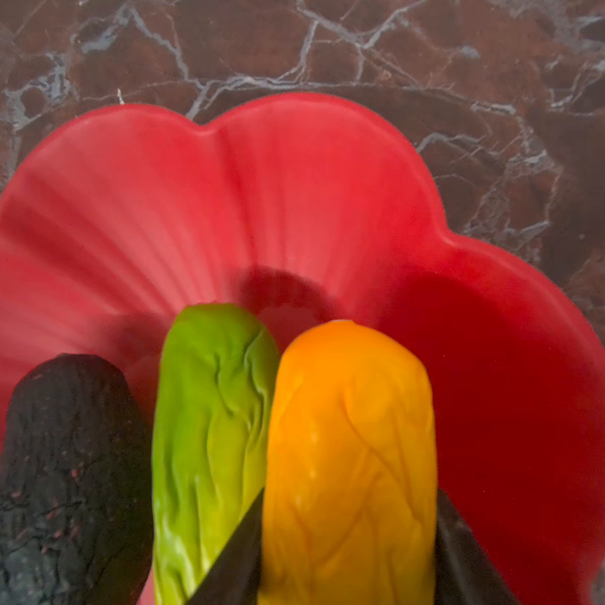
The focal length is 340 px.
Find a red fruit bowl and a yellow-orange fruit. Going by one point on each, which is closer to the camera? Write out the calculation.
Red fruit bowl: at (280, 210), depth ≈ 12.8 cm
Yellow-orange fruit: at (351, 474), depth ≈ 7.0 cm
Depths: 7.0 < 12.8
Closer to the camera: yellow-orange fruit
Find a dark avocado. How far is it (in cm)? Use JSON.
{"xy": [67, 525], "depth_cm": 10.7}
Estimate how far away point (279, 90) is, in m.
0.17
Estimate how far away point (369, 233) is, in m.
0.12
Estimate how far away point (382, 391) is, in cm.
7.5
